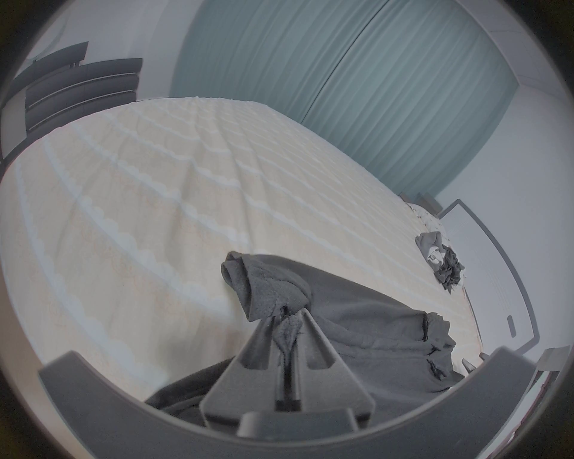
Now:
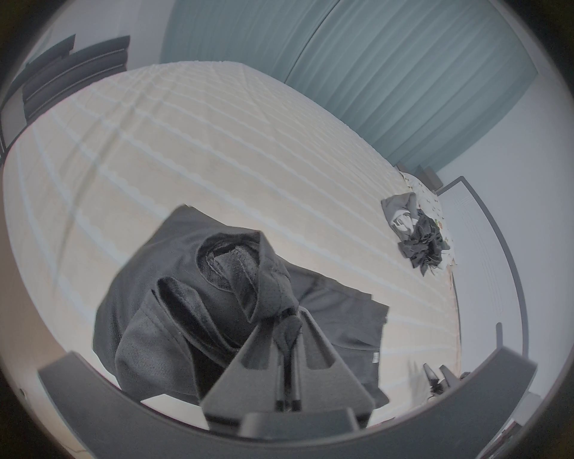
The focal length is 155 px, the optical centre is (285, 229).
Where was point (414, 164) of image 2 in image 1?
[414, 192]
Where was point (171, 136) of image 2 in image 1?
[304, 207]
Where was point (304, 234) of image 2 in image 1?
[407, 286]
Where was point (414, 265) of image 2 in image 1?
[445, 288]
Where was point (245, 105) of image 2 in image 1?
[316, 161]
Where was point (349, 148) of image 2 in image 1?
[380, 193]
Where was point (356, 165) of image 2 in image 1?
[393, 212]
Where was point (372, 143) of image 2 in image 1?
[379, 178]
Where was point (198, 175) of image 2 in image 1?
[351, 254]
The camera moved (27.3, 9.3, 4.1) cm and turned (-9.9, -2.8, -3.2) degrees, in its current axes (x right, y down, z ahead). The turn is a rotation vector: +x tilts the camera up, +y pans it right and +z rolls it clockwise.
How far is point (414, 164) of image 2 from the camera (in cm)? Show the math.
Same point in image 1: (414, 192)
Lens distortion: too large to triangulate
Depth ~ 127.3 cm
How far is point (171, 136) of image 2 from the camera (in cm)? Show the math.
Same point in image 1: (304, 207)
Lens distortion: too large to triangulate
Depth ~ 23.0 cm
